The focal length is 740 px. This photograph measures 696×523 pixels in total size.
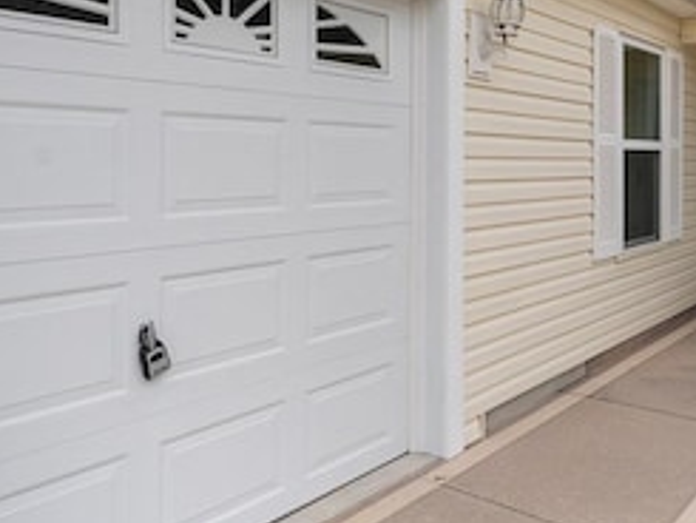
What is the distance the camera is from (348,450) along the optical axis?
3.40 metres

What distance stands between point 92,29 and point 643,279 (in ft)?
14.6

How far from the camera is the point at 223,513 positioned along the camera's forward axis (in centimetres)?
291

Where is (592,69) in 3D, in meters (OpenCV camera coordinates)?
(1.57, -1.23, 4.49)

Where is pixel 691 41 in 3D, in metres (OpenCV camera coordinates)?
(2.86, -1.83, 5.70)

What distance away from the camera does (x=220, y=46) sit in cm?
265

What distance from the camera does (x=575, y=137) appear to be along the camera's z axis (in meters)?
4.41

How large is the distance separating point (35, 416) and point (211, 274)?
2.28ft

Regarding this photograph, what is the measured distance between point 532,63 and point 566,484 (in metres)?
2.17

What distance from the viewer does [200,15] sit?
101 inches

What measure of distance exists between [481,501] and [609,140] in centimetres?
263

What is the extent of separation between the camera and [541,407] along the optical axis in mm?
4287

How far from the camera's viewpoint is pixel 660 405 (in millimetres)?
4222

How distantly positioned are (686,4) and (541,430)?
3.50m

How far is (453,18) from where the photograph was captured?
337 centimetres

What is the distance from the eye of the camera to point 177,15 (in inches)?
98.7

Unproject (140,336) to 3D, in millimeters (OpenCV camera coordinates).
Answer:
(-653, 224, 2546)

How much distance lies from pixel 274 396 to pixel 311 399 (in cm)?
21
